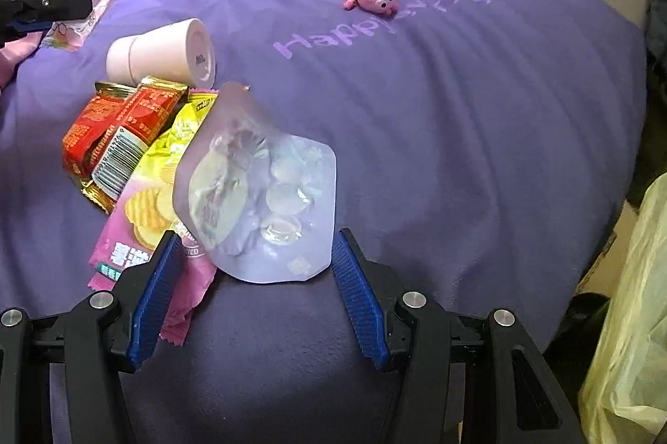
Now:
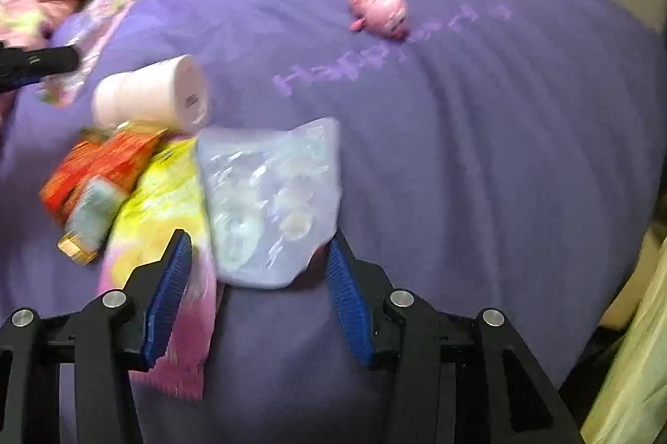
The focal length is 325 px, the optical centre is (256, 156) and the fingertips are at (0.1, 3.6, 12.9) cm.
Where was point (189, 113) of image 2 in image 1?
[199, 70]
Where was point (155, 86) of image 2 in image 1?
[168, 43]
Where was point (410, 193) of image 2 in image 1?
[406, 140]
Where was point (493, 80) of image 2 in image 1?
[477, 52]
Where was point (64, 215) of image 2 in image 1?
[85, 165]
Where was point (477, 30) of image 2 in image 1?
[459, 11]
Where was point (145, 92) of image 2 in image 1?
[158, 50]
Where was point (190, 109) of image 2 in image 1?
[199, 67]
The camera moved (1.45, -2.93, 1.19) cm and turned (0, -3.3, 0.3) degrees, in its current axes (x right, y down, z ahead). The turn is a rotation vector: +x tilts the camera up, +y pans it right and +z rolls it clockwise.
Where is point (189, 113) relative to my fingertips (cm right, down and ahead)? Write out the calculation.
Match in image 1: (199, 70)
Lens distortion: small
Without the rotation = (199, 70) rotated by (0, 3.3, -0.3) degrees = (218, 71)
Parallax in y = 71 − 113 = -42 px
Pixels from centre = 71 − 156 = -85 px
Depth = (focal length × move down − pixels from centre × move ahead) / parallax = (325 × (-2.93) − (-85) × 1.19) / (-42) = (-952.25 − (-101.15)) / (-42) = -851.1 / (-42) = 20.3 cm
Right of the camera = (x − centre x) × depth / focal length = (189 − 256) × 20.3 / 325 = -4.2 cm
Down from the camera = (y − centre y) × depth / focal length = (113 − 156) × 20.3 / 325 = -2.7 cm
Offset = (right, down, depth) − fingertips = (-4.2, -2.7, 20.3) − (0.1, 3.6, 12.9) = (-4.3, -6.3, 7.4) cm
Between the fingers? no
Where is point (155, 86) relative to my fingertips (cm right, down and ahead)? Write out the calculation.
Match in image 1: (168, 43)
Lens distortion: too large to triangulate
Depth by eye ≈ 18.1 cm
Right of the camera ≈ -5.9 cm
Down from the camera ≈ -4.1 cm
Offset = (right, down, depth) − fingertips = (-5.9, -4.1, 18.1) − (0.1, 3.6, 12.9) = (-6.0, -7.7, 5.2) cm
Between the fingers? no
